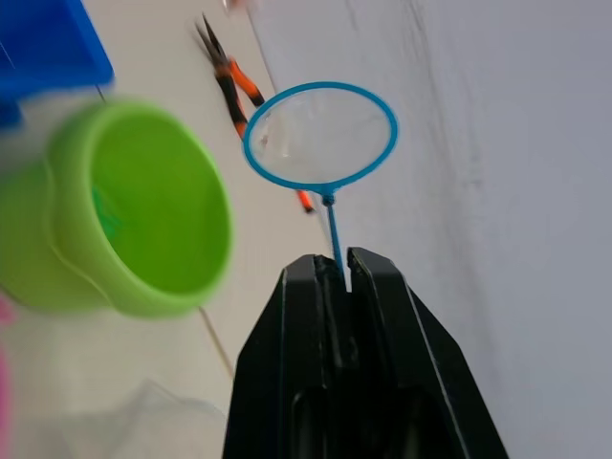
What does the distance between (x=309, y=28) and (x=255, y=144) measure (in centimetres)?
46.4

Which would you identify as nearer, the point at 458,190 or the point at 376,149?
the point at 376,149

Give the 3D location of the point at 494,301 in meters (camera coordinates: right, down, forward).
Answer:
(0.314, 0.125, 0.620)

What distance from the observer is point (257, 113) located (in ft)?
0.612

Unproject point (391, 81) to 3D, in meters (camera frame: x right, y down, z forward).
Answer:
(0.126, -0.213, 0.549)

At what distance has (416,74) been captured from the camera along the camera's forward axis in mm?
536

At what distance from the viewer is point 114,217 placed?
0.234 m

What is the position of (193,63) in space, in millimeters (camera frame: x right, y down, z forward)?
(-131, -190, 434)

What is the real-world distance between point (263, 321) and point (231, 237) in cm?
15.5

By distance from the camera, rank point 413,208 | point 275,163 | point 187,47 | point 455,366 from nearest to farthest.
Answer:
point 455,366 < point 275,163 < point 187,47 < point 413,208

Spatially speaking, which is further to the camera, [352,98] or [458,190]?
[458,190]

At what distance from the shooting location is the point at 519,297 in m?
0.600

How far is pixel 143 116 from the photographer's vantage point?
7.61 inches

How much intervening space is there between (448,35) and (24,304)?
55.3 centimetres

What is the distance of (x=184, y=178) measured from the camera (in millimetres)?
227

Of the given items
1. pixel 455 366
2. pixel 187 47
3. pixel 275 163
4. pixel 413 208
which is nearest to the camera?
pixel 455 366

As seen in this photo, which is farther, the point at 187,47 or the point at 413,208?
the point at 413,208

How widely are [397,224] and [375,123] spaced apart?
46.2 centimetres

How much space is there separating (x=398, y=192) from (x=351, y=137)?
1.470 feet

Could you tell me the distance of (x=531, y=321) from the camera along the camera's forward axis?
0.611 metres

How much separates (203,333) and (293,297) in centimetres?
25.9

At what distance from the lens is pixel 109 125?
7.10 inches

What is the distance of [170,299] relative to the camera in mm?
177
